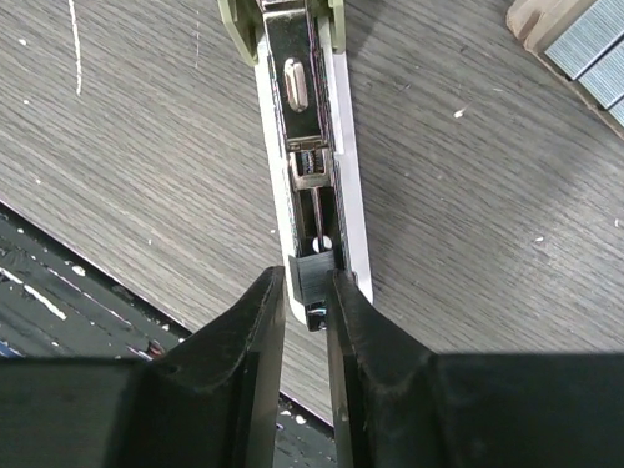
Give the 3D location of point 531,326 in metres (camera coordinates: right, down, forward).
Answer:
(0.076, 0.032, 0.170)

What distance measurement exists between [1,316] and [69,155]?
8.8 centimetres

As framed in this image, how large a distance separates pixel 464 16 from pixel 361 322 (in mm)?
107

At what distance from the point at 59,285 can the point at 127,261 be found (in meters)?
0.04

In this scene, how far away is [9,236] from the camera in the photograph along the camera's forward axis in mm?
215

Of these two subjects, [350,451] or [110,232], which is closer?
[350,451]

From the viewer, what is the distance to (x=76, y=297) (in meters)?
0.21

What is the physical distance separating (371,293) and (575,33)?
0.335ft

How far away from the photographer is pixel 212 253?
193 millimetres

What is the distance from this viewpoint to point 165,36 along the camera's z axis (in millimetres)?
176

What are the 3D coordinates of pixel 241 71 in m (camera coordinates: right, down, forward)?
(-0.025, -0.058, 0.172)

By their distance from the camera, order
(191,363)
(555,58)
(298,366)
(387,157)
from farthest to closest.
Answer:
(298,366) > (387,157) > (555,58) > (191,363)

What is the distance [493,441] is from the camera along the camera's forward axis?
0.103ft

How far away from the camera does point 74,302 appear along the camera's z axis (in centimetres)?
21.5

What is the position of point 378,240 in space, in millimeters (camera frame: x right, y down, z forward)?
(24, 2, 176)

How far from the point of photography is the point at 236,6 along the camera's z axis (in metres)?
0.12

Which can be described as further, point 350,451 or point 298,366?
point 298,366

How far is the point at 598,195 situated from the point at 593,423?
5.70 inches

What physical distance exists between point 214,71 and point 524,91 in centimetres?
10.5

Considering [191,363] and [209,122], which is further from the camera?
[209,122]

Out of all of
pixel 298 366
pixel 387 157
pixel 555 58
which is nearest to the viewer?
pixel 555 58

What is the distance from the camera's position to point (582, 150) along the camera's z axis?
0.501 feet

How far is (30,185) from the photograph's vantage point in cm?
20.6
